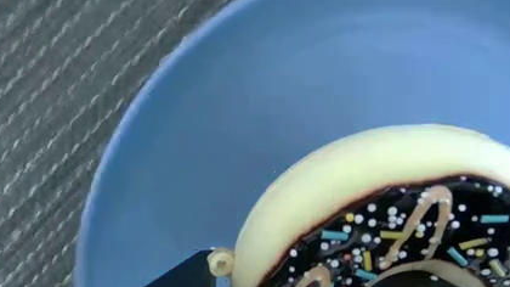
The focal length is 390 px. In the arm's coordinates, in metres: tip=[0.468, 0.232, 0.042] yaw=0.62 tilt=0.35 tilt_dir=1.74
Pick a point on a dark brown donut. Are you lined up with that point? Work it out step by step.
Dark brown donut: pixel (413, 258)
Spot straight below the gripper: (295, 270)
Gap right in the picture ≈ 0.020 m
Gap up in the picture ≈ 0.008 m
Picture right, in the arm's axes = (cos(yaw), sin(yaw)) = (cos(0.62), sin(0.62)) = (0.814, 0.581)
Picture up, in the arm's axes = (-sin(yaw), cos(yaw)) = (-0.581, 0.814)
Move = gap right * picture right + gap up * picture up = 0.020 * (0.814, 0.581) + 0.008 * (-0.581, 0.814) = (0.012, 0.018) m
New position = tip + move = (0.468, 0.232) + (0.012, 0.018) = (0.480, 0.250) m
Length of the move = sqrt(0.012^2 + 0.018^2) = 0.022 m
Lined up (within 0.02 m)? 0.022 >= 0.02, so no
